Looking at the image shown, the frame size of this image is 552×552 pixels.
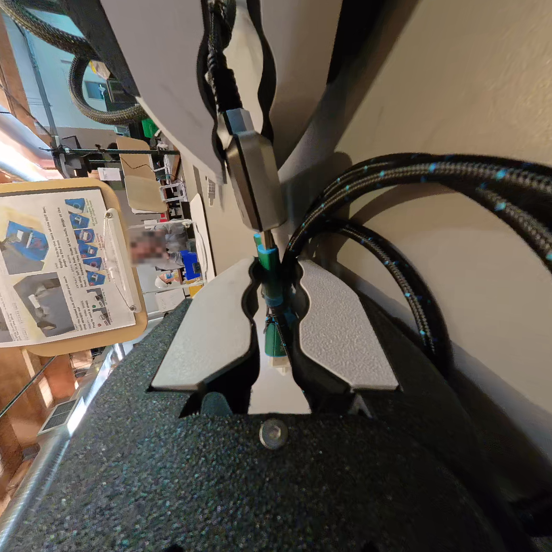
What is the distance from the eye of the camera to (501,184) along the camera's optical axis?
0.057 metres

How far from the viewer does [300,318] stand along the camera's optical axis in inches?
4.12

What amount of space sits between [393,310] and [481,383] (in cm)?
3.6

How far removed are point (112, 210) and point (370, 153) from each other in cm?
51.2

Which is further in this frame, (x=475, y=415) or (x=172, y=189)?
(x=172, y=189)

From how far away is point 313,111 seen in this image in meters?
0.098

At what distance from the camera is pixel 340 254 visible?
124 millimetres

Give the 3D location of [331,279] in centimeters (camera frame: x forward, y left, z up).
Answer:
(10.5, -2.5, -0.1)

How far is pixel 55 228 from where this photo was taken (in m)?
0.440

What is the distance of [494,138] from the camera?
61 millimetres

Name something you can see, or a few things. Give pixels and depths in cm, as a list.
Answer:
- grey hub [257, 185]: 9.5 cm
- green plug [267, 263]: 11.7 cm
- illustrated sheet [59, 263]: 45.1 cm

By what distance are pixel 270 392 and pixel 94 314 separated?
0.424m

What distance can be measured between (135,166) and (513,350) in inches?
86.89

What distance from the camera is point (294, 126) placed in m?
0.102

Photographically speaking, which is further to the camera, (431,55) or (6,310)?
(6,310)

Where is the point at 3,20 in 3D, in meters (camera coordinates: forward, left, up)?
(4.441, 5.218, 4.898)

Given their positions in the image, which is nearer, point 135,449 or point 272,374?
point 135,449

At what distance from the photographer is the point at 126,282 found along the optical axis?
0.470 metres
